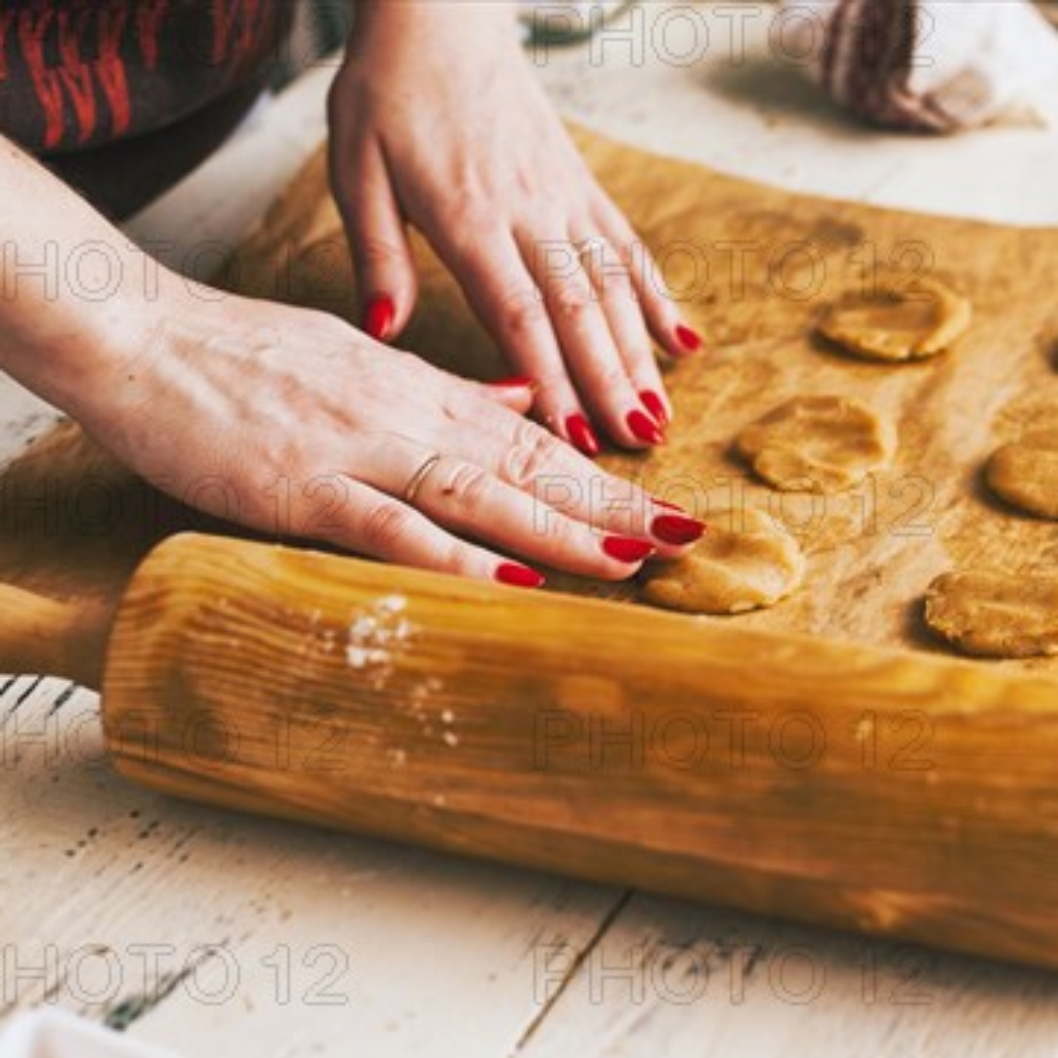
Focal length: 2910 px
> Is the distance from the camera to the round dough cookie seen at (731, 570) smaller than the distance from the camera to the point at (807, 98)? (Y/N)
Y
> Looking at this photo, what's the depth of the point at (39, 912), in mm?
830 mm
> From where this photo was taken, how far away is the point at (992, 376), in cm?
103.7 cm
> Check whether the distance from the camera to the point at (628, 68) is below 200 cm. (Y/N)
Y
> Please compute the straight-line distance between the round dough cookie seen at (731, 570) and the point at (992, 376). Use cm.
15.8 cm
